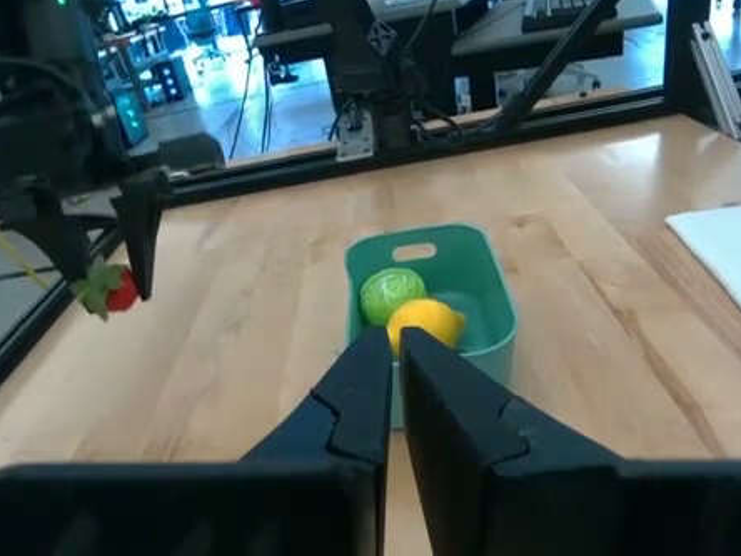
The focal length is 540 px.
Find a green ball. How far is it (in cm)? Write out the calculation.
Pixel: (394, 286)
Opposite edges: (363, 310), (417, 273)
Apparent size = sqrt((417 - 363)^2 + (310 - 273)^2) = 65 px
Actual size: about 4.7 cm
Depth = focal length * actual size / apparent size = 540 * 4.7 / 65 = 39.0 cm
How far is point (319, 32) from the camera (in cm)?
113.5
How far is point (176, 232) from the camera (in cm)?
66.8
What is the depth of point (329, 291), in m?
0.476
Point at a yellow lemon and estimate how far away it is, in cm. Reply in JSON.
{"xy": [428, 314], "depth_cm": 34.7}
